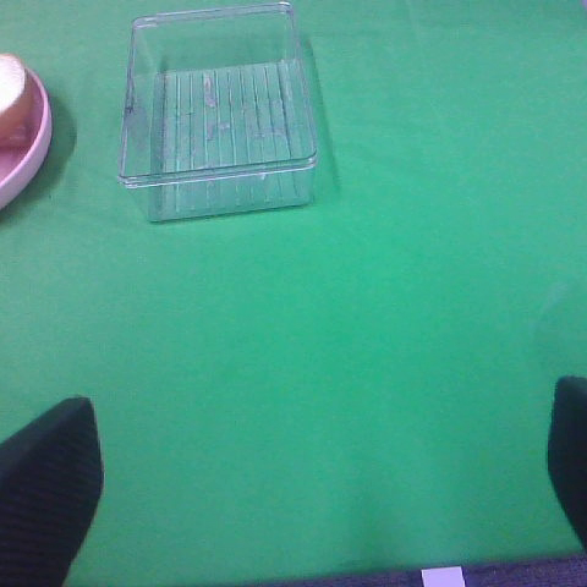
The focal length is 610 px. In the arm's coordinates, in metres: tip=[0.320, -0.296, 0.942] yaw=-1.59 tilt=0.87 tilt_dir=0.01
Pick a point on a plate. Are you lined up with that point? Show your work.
Plate: pixel (10, 168)
Spot straight below the gripper: (320, 541)
Error right in the picture ≈ -0.227 m
Error up in the picture ≈ 0.263 m
Picture right, in the arm's axes = (cos(yaw), sin(yaw)) = (cos(-1.59), sin(-1.59)) = (-0.019, -1.000)
Picture up, in the arm's axes = (-sin(yaw), cos(yaw)) = (1.000, -0.019)
Move = error right × picture right + error up × picture up = -0.227 × (-0.019, -1.000) + 0.263 × (1.000, -0.019) = (0.267, 0.222) m
New position = tip + move = (0.320, -0.296) + (0.267, 0.222) = (0.587, -0.074) m
Length of the move = √(0.267² + 0.222²) = 0.347 m
Lined up (within 0.02 m)? 0.347 ≥ 0.02, so no
